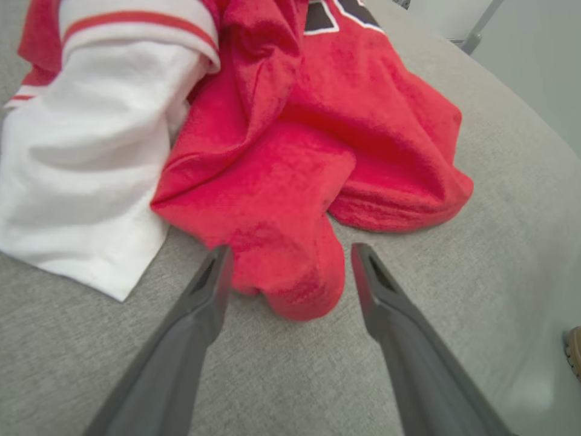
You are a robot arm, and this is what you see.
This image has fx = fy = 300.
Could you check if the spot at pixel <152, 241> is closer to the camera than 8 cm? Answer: No
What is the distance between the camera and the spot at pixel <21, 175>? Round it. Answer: 10 cm
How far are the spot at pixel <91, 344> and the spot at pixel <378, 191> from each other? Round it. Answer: 14 cm
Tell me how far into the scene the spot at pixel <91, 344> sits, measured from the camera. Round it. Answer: 10 cm
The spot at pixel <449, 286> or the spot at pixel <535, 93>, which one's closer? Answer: The spot at pixel <449, 286>
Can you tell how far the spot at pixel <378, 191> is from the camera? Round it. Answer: 16 cm
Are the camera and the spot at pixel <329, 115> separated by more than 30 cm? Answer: No
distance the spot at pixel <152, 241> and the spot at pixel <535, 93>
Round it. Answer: 127 cm
